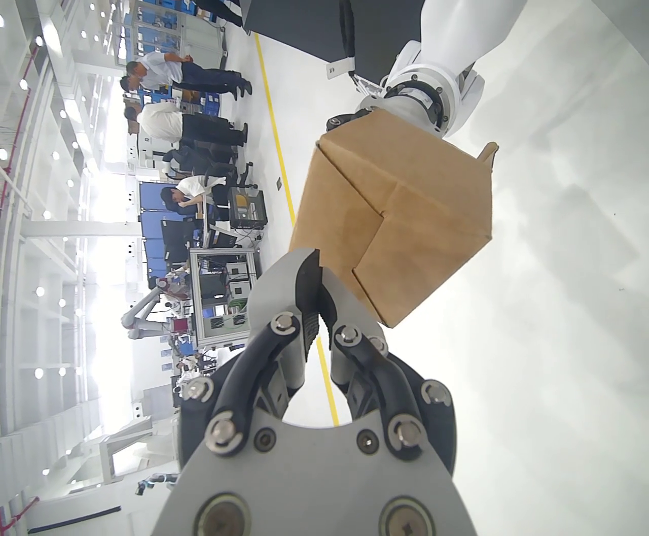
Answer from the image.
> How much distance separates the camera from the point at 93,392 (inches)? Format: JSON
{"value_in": 207.0}
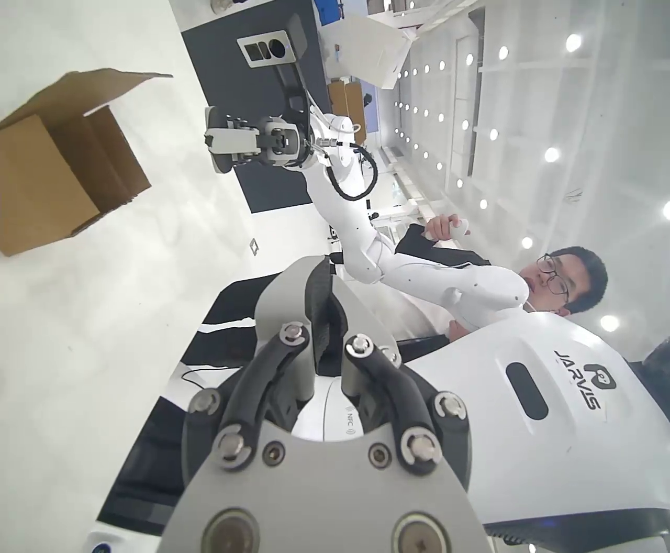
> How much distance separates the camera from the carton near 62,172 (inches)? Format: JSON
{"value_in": 6.2}
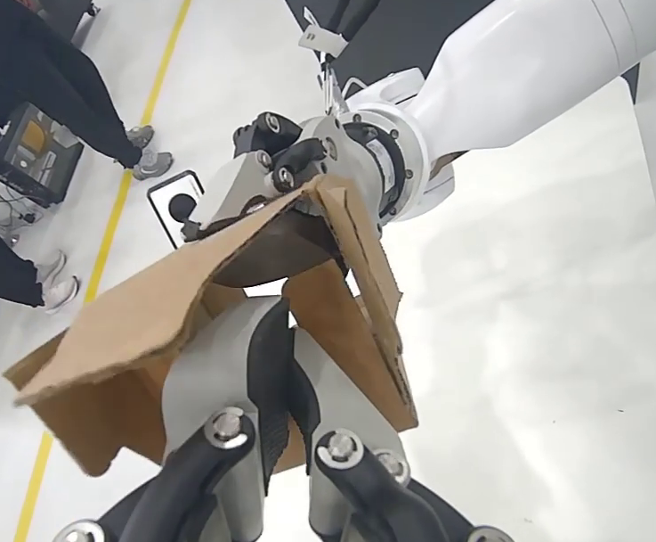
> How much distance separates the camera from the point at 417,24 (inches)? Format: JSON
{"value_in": 43.0}
